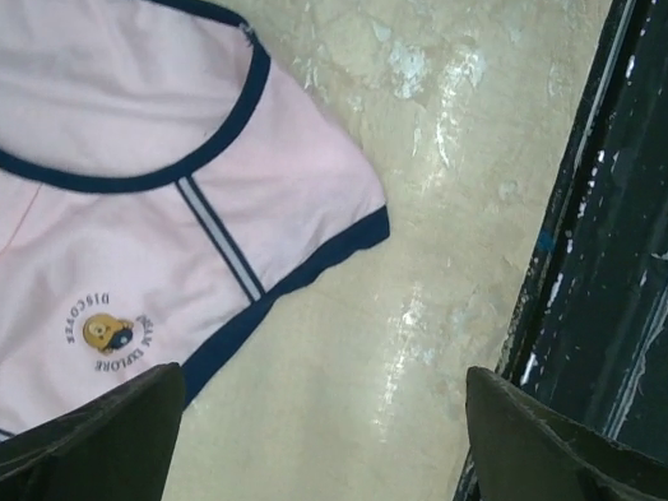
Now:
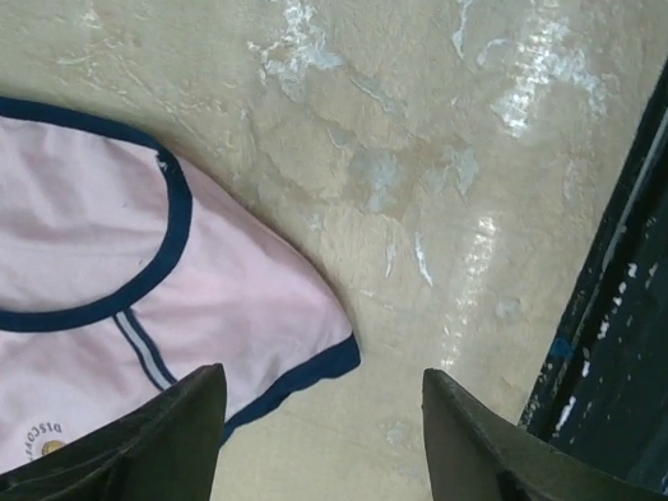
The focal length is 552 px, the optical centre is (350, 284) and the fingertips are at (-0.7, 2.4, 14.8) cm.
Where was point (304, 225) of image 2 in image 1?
[348, 107]
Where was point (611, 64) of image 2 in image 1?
out of view
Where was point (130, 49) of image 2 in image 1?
out of view
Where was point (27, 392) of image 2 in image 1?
[87, 252]
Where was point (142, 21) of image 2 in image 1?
out of view
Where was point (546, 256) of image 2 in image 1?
[536, 144]
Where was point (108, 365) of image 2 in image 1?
[171, 225]
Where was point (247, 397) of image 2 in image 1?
[294, 259]
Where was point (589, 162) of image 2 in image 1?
[566, 66]
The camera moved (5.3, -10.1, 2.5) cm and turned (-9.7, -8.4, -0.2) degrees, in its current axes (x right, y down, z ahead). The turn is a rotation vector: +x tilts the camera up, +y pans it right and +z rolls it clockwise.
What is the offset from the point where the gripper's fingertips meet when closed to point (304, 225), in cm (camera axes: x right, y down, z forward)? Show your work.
Match in image 1: (348, 107)
Lens distortion: small
Corrected for the turn = (348, 107) rotated by (9.7, 8.4, 0.2) degrees = (433, -6)
Shift in y = -6 - 225 = -231 px
Pixels from centre = -6 - 284 = -290 px
Depth = (focal length · move down - pixels from centre · move ahead) / shift = (552 · (-10.1) - (-290) · 2.5) / (-231) = (-5575.2 - (-725)) / (-231) = -4850.2 / (-231) = 21.0 cm
Right of the camera = (x - centre x) · depth / focal length = (304 - 350) · 21.0 / 552 = -1.8 cm
Down from the camera = (y - centre y) · depth / focal length = (225 - 284) · 21.0 / 552 = -2.2 cm
Offset = (right, down, depth) - fingertips = (-1.8, -2.2, 21.0) - (-0.7, 2.4, 14.8) = (-1.1, -4.6, 6.2) cm
If I closed now, would that point be between the fingertips? no
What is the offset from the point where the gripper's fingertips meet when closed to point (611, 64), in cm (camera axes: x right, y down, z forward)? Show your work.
Match in image 1: out of view, so can't triangulate
Estimated depth ≈ 18.4 cm
Right of the camera = (x - centre x) · depth / focal length = (611 - 350) · 18.4 / 552 = 8.7 cm
Down from the camera = (y - centre y) · depth / focal length = (64 - 284) · 18.4 / 552 = -7.3 cm
Offset = (right, down, depth) - fingertips = (8.7, -7.3, 18.4) - (-0.7, 2.4, 14.8) = (9.4, -9.7, 3.6) cm
If I closed now, would that point be between the fingertips? no
